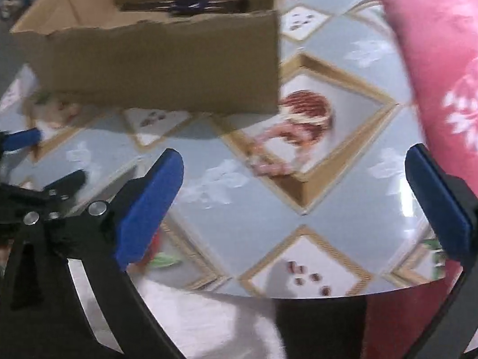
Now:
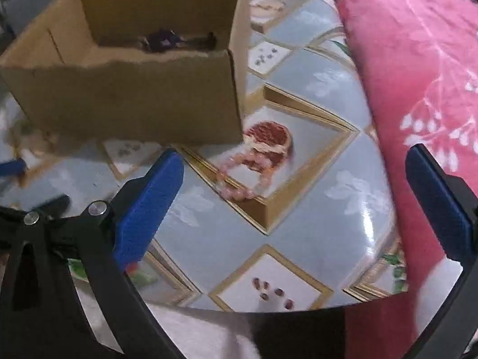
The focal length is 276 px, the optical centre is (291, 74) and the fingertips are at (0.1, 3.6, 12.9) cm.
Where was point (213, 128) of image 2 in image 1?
[246, 96]
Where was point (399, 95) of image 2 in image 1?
[441, 71]
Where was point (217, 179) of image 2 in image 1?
[251, 153]
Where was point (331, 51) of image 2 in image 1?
[371, 20]
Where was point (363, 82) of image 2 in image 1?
[404, 54]
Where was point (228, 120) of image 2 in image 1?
[262, 88]
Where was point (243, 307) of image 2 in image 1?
[276, 292]
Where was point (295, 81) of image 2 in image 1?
[334, 49]
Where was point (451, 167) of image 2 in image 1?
out of view
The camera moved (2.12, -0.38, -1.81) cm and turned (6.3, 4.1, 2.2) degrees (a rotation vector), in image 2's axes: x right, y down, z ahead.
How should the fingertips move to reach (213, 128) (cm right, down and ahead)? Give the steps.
Match in image 1: (246, 96)
Lens distortion: too large to triangulate
Depth ≈ 25.2 cm
Right of the camera ≈ -7.5 cm
Down from the camera ≈ 5.1 cm
Offset = (right, down, depth) - fingertips = (-7.5, 5.1, 25.2) - (0.1, 3.6, 12.9) = (-7.6, 1.5, 12.3) cm
If I closed now, would that point be between the fingertips? no
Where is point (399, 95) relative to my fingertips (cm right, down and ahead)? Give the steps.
Match in image 1: (441, 71)
Lens distortion: too large to triangulate
Depth ≈ 29.2 cm
Right of the camera ≈ 12.1 cm
Down from the camera ≈ 2.4 cm
Offset = (right, down, depth) - fingertips = (12.1, 2.4, 29.2) - (0.1, 3.6, 12.9) = (12.0, -1.2, 16.3) cm
If I closed now, would that point be between the fingertips? no
